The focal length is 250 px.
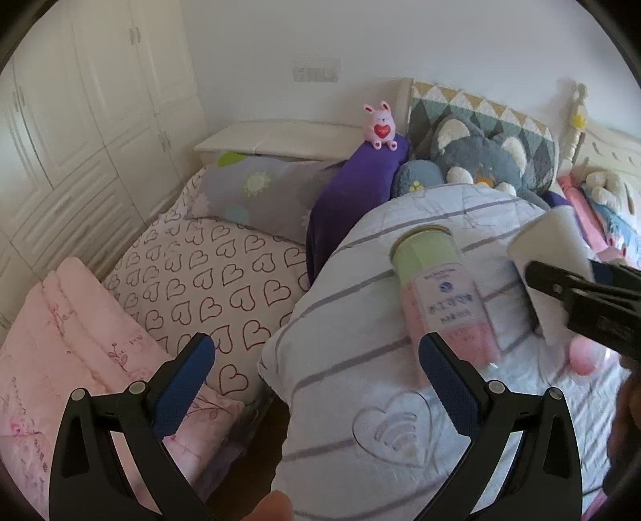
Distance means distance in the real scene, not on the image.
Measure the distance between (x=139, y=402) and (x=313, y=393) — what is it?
147mm

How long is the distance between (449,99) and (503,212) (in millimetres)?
720

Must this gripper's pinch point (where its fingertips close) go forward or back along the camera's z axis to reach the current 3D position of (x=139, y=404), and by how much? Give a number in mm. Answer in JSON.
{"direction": "back", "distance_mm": 78}

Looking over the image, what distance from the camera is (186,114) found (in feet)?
4.36

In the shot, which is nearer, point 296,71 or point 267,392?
point 267,392

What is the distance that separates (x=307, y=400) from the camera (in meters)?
0.18

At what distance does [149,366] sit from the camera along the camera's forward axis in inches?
16.84

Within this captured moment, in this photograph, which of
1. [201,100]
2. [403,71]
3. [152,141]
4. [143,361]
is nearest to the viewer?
[143,361]

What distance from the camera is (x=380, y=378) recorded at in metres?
0.18

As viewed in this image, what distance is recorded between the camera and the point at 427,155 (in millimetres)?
775

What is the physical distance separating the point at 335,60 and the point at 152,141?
1.20 m

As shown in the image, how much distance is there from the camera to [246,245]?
2.904 ft

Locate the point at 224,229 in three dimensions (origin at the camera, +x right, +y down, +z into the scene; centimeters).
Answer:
(-36.7, -13.8, 95.3)

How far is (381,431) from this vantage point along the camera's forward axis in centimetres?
14.8

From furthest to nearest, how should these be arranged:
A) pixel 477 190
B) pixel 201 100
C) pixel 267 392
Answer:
pixel 201 100 → pixel 267 392 → pixel 477 190

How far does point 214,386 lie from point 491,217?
2.337ft

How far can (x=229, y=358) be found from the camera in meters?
0.62

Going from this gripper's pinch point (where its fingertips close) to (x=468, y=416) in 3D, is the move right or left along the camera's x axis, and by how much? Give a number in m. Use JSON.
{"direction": "right", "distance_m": 0.051}

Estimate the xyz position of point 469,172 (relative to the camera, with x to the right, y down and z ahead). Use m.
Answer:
(0.519, -0.305, 0.671)

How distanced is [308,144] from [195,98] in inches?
42.78

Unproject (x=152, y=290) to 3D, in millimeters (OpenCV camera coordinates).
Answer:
(-618, 100, 784)

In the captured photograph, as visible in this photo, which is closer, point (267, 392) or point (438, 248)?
point (438, 248)

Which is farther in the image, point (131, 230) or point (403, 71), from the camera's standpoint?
point (131, 230)

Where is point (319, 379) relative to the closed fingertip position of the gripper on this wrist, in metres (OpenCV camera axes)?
(0.004, 0.057, 0.052)

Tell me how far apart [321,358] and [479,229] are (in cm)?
26.4

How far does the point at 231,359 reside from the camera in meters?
0.61

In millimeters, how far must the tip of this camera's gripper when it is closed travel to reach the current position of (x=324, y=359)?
77
